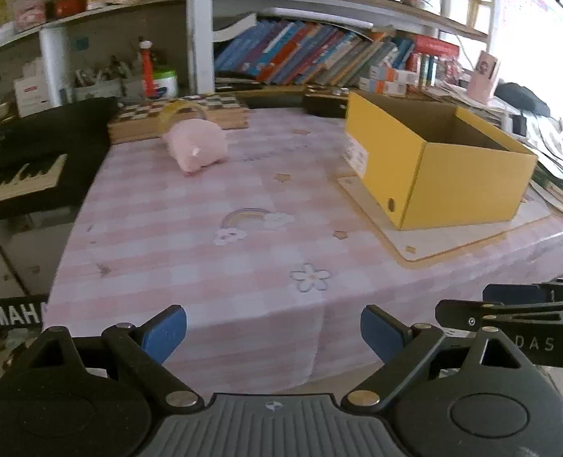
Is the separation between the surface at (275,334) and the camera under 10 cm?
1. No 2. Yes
1
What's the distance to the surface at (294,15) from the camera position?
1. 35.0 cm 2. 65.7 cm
2
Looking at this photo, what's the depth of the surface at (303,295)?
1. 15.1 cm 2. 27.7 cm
2
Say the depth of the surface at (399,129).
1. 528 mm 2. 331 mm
2
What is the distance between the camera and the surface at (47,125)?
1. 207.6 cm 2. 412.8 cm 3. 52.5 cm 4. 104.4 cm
3
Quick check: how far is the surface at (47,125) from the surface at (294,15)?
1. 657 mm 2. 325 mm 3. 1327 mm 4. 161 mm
1
